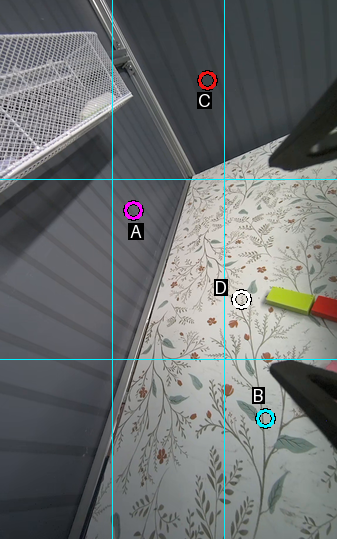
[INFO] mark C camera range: 68.1 cm
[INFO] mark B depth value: 25.8 cm
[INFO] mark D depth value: 38.2 cm
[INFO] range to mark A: 56.9 cm
